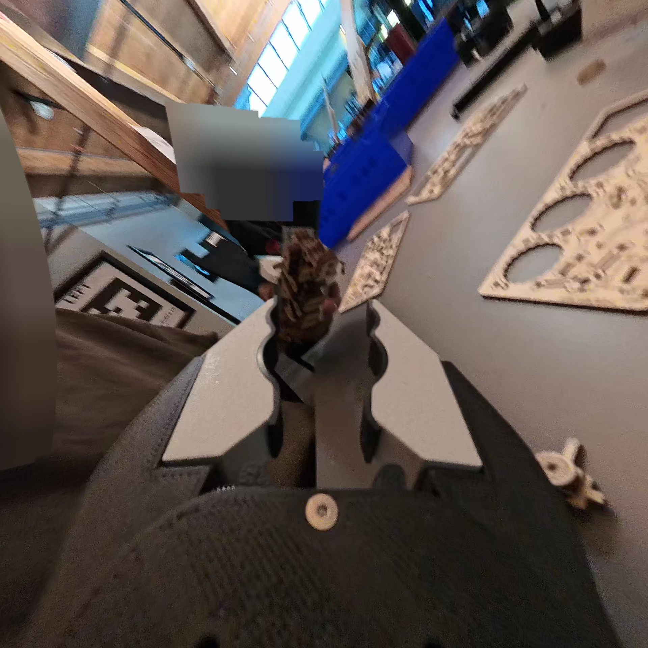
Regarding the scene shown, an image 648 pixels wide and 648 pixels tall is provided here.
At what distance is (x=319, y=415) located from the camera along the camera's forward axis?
0.939 feet

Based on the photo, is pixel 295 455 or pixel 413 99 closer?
pixel 295 455

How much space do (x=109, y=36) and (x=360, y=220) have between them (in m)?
4.425

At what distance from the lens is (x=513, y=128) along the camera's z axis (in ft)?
1.002

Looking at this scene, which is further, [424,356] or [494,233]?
[494,233]

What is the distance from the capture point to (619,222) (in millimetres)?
147

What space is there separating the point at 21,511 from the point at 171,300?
0.817 meters

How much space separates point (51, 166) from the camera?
308.0cm

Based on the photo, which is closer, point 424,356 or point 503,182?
point 424,356

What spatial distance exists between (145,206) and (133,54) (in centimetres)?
214.9

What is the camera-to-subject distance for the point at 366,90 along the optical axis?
1.149 metres

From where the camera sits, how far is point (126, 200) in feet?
14.855

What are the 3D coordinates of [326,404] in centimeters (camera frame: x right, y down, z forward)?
(0.3, 8.5, 28.7)

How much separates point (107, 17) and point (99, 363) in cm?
457.1

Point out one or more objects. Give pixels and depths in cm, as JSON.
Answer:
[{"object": "blue bin", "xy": [364, 175], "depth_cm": 56.8}, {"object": "model", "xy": [304, 291], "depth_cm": 18.6}, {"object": "brown sleeve", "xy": [105, 368], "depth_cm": 28.7}]

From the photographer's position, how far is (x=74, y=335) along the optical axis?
31.5 centimetres

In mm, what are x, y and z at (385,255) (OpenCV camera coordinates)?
(88, -97, 387)

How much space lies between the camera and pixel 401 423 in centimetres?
7.1
